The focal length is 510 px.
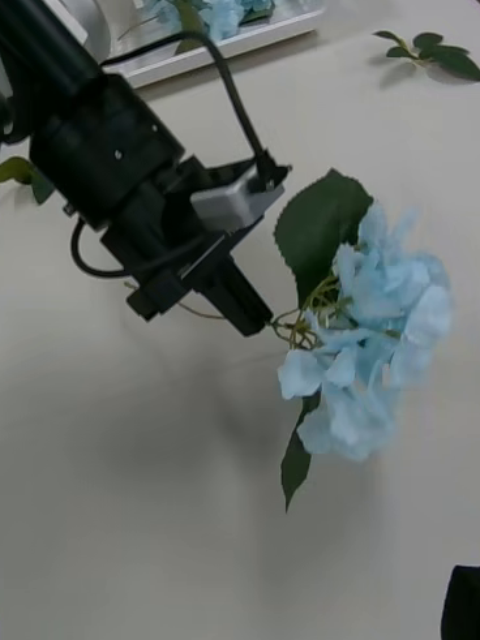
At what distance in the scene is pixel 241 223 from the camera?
282 millimetres

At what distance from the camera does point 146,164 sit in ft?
1.001

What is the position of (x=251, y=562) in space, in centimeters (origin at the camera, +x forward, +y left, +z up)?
(38.4, -0.8, -18.4)

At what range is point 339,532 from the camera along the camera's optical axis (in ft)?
1.265

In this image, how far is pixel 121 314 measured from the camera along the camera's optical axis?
545mm

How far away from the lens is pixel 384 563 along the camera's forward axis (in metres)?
0.369

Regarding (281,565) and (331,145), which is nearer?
(281,565)

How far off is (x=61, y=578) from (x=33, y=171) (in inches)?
20.96

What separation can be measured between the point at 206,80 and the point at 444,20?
0.339m

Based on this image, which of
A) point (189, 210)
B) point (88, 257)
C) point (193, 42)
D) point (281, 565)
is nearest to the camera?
point (189, 210)

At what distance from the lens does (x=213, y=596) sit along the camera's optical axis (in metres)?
0.375

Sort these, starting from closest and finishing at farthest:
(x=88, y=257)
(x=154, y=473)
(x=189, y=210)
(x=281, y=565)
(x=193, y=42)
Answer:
1. (x=189, y=210)
2. (x=281, y=565)
3. (x=154, y=473)
4. (x=88, y=257)
5. (x=193, y=42)

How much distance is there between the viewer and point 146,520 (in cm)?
41.6

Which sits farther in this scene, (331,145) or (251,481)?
(331,145)

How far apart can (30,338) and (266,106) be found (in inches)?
17.12

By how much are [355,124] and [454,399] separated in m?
0.376

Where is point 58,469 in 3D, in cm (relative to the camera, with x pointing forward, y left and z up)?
(45.6, 16.7, -13.7)

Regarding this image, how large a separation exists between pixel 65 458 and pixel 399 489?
0.290 metres

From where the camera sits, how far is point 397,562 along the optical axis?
36.8cm

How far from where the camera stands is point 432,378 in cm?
43.9

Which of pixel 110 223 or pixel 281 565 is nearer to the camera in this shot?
pixel 110 223

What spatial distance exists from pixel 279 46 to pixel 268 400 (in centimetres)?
58.3

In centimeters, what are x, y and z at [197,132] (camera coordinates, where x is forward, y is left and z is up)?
(70.0, 5.8, 25.6)
